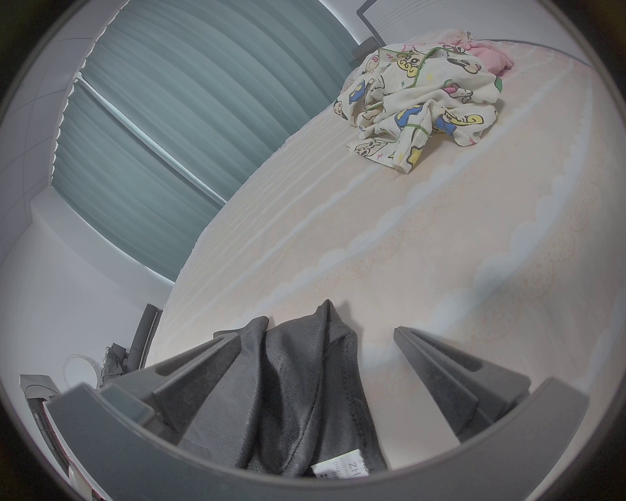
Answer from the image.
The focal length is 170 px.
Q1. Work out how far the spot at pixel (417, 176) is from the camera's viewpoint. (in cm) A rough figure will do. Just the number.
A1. 12

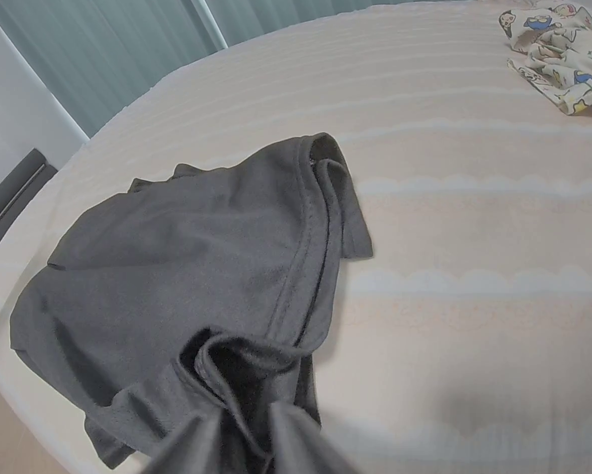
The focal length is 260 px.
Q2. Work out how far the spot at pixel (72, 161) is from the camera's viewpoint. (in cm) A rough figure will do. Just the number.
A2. 66

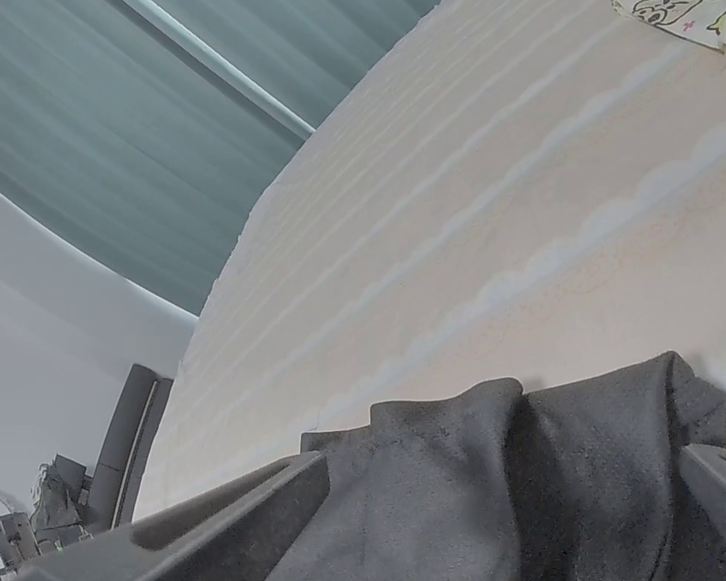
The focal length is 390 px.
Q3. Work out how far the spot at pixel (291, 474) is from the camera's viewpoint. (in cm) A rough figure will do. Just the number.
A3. 9

